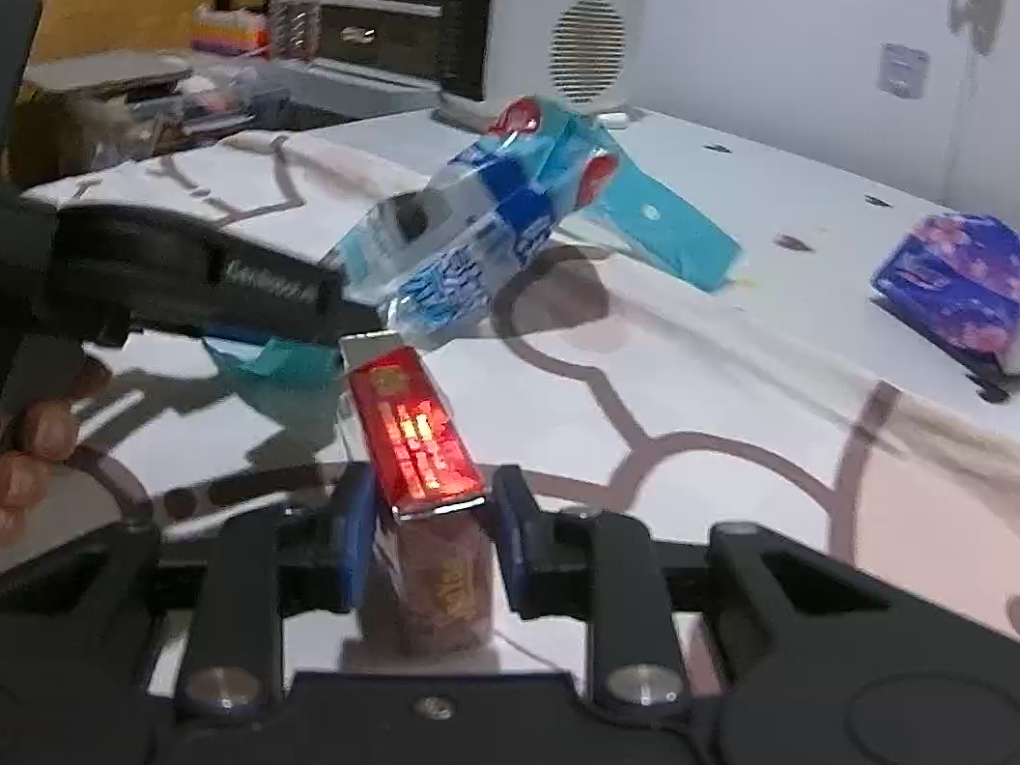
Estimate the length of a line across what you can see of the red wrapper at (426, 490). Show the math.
Real size ~ 8.6 cm
Edges: (401, 346), (454, 650)
Size in pixels = sqrt((454 - 401)**2 + (650 - 346)**2) = 309 px
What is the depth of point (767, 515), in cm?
22.9
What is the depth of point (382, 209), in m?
0.318
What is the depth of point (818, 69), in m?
0.732
